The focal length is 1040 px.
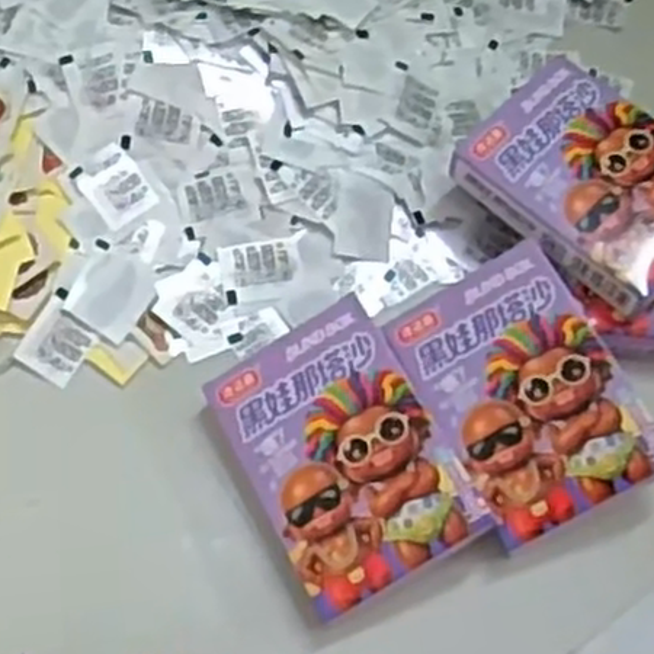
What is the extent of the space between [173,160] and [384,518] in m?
0.165

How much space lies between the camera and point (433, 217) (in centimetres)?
43.2

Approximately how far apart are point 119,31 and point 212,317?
0.414ft

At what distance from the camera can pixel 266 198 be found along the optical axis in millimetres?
417

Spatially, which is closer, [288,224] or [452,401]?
[452,401]

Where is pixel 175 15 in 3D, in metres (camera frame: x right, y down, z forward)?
(-0.063, -0.130, 0.422)

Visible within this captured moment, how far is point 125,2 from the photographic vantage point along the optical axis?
16.77 inches

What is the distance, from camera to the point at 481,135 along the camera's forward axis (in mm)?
406

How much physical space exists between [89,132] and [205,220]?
0.060m

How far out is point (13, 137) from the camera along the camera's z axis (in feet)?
1.346

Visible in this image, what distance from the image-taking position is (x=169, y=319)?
40.6 centimetres

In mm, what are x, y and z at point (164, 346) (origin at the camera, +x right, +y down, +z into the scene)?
(-63, 7, 403)

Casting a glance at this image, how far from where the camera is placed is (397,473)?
1.176 ft

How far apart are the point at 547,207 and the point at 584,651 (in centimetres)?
15.6

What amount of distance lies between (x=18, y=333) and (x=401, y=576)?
0.552 ft

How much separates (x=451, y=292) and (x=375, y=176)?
0.219ft

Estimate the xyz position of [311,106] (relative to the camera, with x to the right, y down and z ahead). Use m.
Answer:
(-0.006, -0.090, 0.421)

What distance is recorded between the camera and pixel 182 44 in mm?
421

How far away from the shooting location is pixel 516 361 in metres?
0.378
